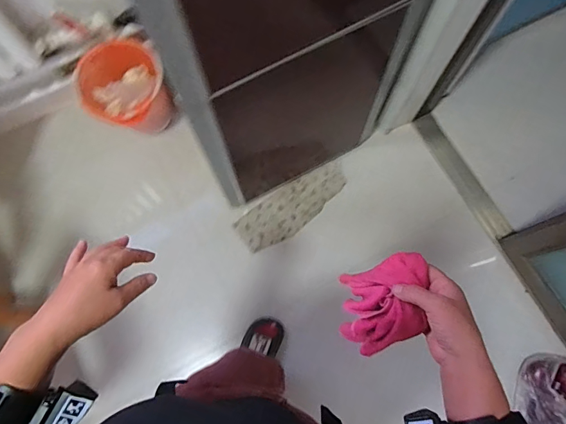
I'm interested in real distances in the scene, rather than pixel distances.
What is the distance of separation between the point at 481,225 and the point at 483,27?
636 millimetres

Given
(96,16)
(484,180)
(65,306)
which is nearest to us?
(65,306)

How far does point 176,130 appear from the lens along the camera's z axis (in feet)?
4.526

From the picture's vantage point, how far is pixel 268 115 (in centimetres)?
136.2

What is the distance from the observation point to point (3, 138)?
1404 millimetres

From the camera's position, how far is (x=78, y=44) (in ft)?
3.934

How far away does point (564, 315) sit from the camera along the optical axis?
1.219m

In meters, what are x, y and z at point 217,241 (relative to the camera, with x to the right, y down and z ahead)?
(-0.213, 0.097, 1.317)

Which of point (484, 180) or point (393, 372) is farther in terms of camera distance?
point (484, 180)

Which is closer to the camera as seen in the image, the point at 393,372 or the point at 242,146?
the point at 393,372

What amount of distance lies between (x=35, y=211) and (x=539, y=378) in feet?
5.350

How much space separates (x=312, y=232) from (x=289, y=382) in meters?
0.475

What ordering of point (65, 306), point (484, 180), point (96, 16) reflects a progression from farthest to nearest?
point (484, 180) > point (96, 16) > point (65, 306)

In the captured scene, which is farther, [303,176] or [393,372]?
[303,176]

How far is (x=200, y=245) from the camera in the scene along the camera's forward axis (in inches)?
51.64

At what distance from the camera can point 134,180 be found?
1.384 metres

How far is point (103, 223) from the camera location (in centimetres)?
137.6

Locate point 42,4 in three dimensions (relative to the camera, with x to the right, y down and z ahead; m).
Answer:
(-0.637, -0.553, 1.097)

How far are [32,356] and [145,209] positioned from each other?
3.549 feet

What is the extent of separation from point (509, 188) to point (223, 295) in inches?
40.79

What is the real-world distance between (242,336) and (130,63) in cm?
93.1

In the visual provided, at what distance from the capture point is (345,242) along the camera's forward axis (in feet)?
4.440

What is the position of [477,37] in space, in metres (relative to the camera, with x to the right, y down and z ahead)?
(0.529, -0.474, 1.067)
